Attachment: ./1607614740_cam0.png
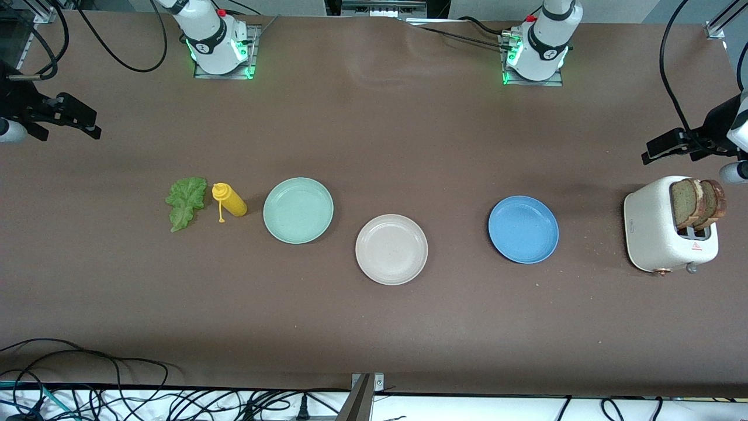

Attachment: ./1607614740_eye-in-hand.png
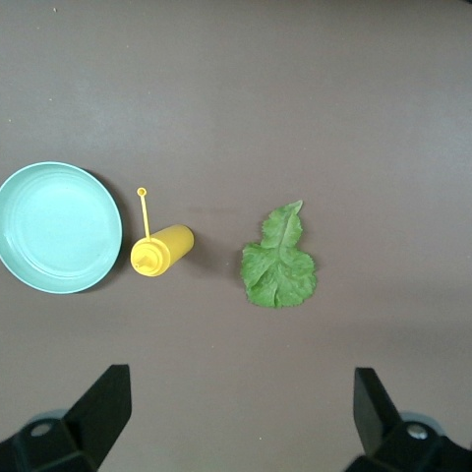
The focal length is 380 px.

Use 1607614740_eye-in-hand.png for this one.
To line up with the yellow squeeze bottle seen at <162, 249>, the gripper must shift left.
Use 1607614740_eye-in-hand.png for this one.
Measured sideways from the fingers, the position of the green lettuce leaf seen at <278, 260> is 27 mm to the right.
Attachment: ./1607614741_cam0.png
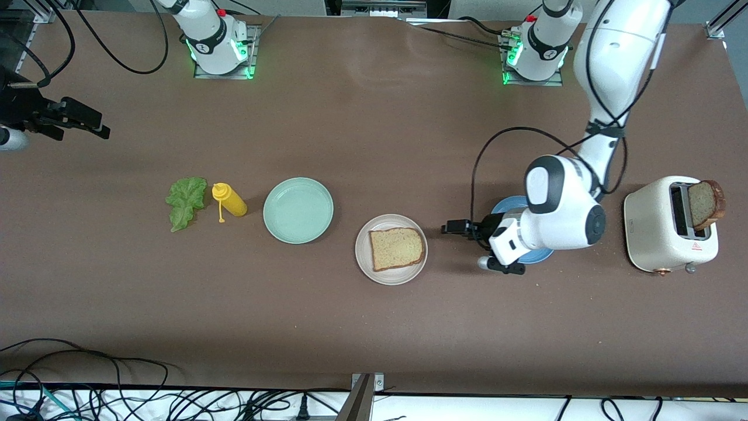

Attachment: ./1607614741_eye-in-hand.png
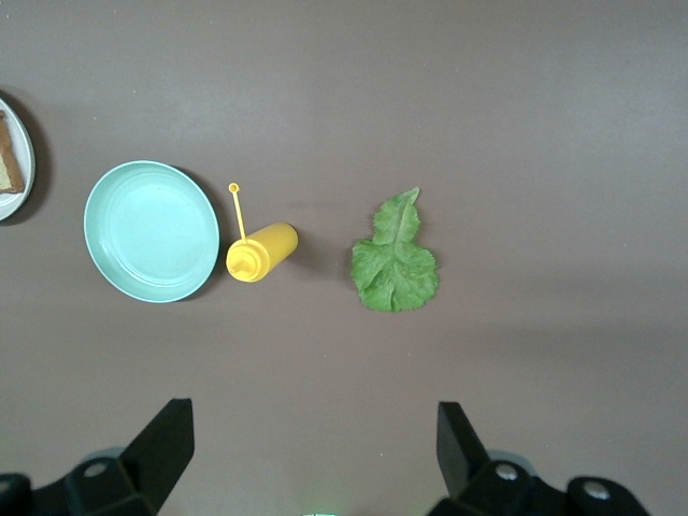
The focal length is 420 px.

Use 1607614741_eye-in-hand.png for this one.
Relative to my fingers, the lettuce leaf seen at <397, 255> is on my right.
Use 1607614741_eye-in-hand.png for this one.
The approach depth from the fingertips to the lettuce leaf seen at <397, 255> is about 392 mm.
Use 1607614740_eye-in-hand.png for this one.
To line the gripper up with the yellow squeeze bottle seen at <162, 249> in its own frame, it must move 13 mm up.
